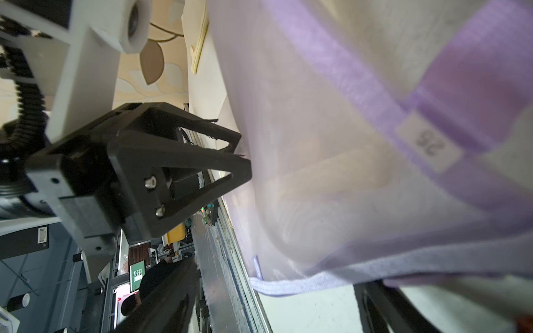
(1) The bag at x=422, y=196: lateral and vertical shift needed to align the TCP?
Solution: The offset is 0.056 m right and 0.047 m up.
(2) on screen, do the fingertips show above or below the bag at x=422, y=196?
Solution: In the 2D image, the fingertips are below the bag at x=422, y=196.
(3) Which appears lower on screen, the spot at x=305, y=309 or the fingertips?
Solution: The spot at x=305, y=309 is lower in the picture.
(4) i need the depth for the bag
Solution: Estimated at 0.069 m.
